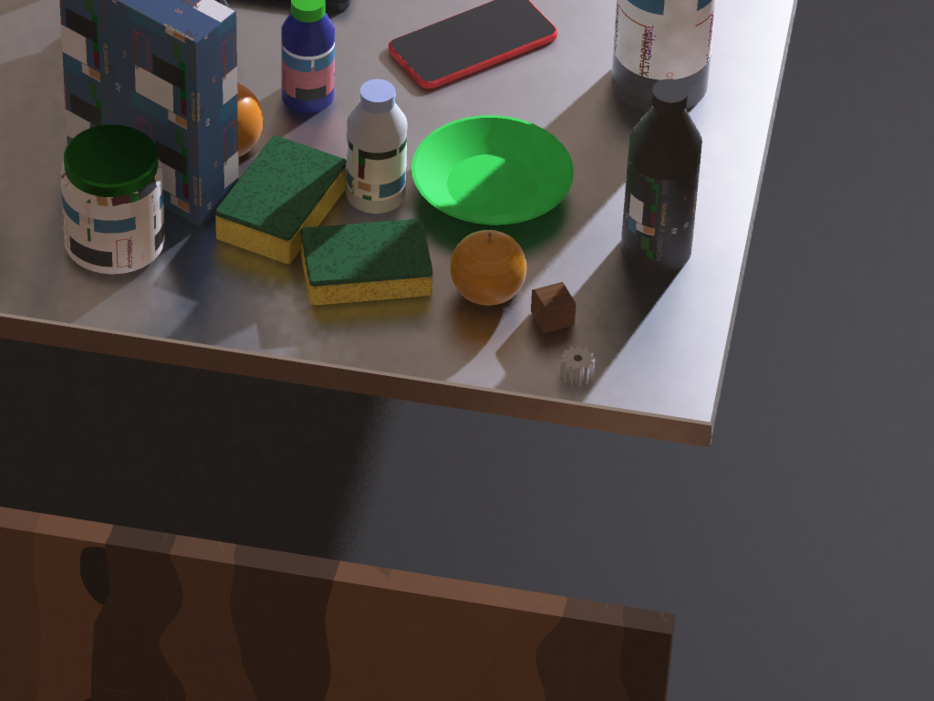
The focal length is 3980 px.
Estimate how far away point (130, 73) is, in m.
3.37
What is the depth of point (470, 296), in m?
3.36
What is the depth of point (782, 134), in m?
4.86
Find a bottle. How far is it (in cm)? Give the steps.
Pixel: (376, 150)
Edge pixels: (346, 146), (406, 146)
Apparent size = 406 − 346 = 60 px
Real size ≈ 5.1 cm
Depth = focal length × real size / apparent size = 3980 × 5.1 / 60 = 338.3 cm
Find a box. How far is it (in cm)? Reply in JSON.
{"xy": [160, 88], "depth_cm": 336.0}
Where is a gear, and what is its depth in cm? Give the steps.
Pixel: (576, 366)
Edge pixels: (577, 348), (577, 383)
Apparent size = 383 − 348 = 35 px
Real size ≈ 3.0 cm
Depth = focal length × real size / apparent size = 3980 × 3.0 / 35 = 341.1 cm
